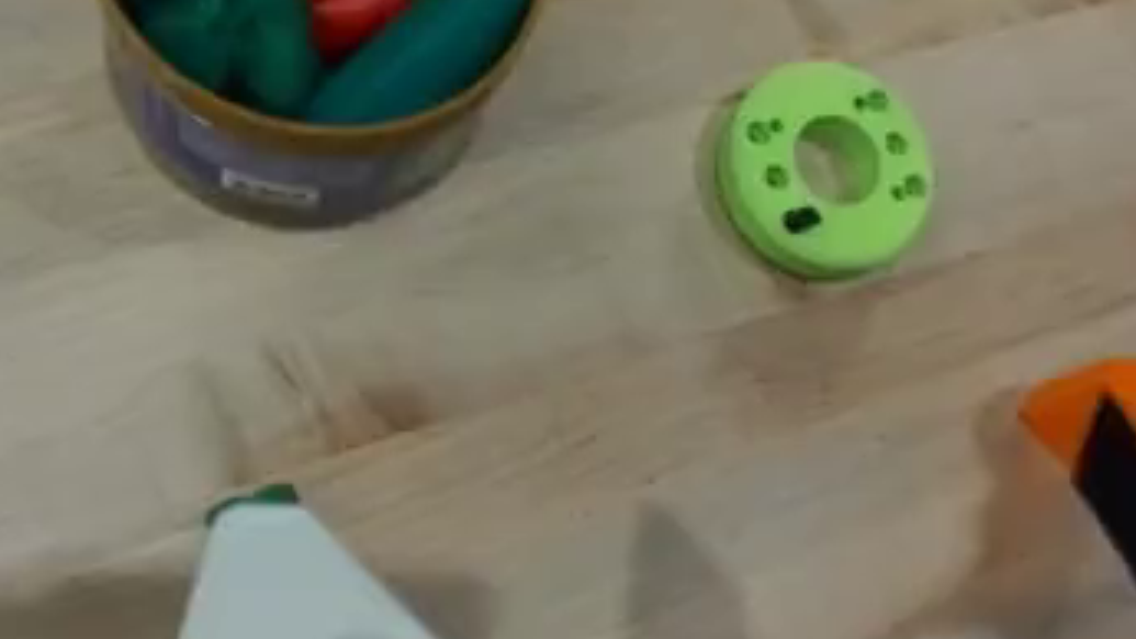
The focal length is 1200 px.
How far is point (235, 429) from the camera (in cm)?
41.2
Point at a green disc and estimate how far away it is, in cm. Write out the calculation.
Position in the image: (818, 113)
Endpoints: (747, 95), (901, 249)
Size in the image = √((901 − 747)² + (249 − 95)²) = 218 px
Physical size ≈ 8.5 cm
Depth = focal length × physical size / size in the image = 1200 × 8.5 / 218 = 46.8 cm
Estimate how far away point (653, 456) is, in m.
0.448
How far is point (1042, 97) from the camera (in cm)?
53.4
